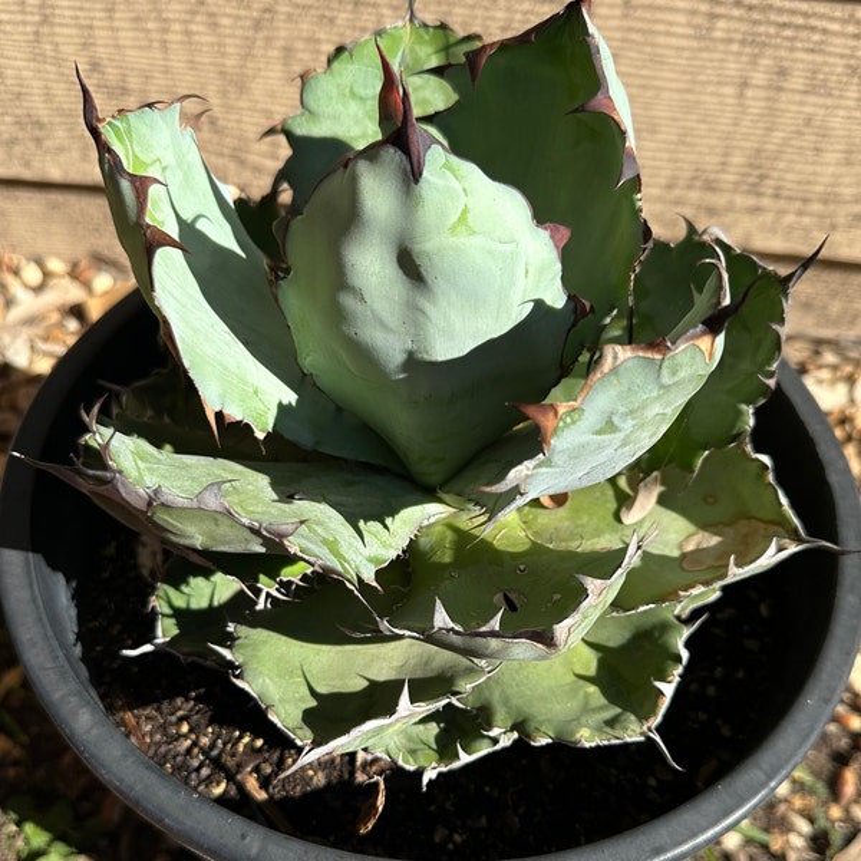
Question: how far is the surface at (142, 725) from the thick fleshy leaf at (259, 504) in real life
Answer: 152 millimetres.

Question: Can you tell how far the thick fleshy leaf at (259, 504) is from the camera?
Answer: 494 millimetres.

Question: How far off is the surface at (347, 680) from whoever took this picture?
Answer: 543 millimetres.

Question: Please report the distance between the lens and the surface at (302, 172).
Answer: 553 millimetres.

